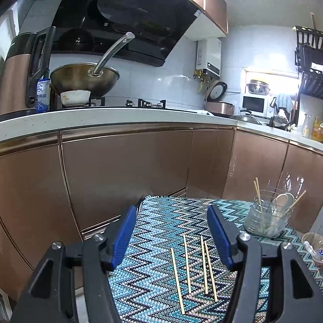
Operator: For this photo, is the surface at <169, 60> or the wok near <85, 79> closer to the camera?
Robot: wok near <85, 79>
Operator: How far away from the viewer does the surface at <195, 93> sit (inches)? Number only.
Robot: 58.9
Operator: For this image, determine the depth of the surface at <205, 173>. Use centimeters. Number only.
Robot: 92.2
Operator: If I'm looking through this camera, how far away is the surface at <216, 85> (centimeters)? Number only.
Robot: 141.7
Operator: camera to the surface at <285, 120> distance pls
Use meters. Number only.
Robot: 1.099
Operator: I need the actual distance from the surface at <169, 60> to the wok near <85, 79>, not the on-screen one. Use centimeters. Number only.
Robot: 98.7
